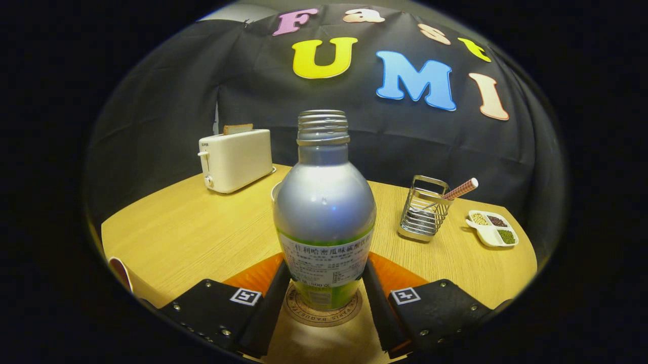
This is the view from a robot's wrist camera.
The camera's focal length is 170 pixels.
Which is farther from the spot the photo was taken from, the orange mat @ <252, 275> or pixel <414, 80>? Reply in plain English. Pixel <414, 80>, it's more distant.
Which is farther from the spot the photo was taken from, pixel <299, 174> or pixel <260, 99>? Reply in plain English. Pixel <260, 99>, it's more distant.
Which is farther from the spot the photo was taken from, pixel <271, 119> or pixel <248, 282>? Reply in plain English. Pixel <271, 119>, it's more distant.
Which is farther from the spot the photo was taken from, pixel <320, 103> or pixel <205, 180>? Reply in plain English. Pixel <320, 103>, it's more distant.
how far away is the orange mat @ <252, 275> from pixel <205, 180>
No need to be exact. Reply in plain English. Estimated: 43 cm.
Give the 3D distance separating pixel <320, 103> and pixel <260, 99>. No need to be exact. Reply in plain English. Best guess: 34 cm.
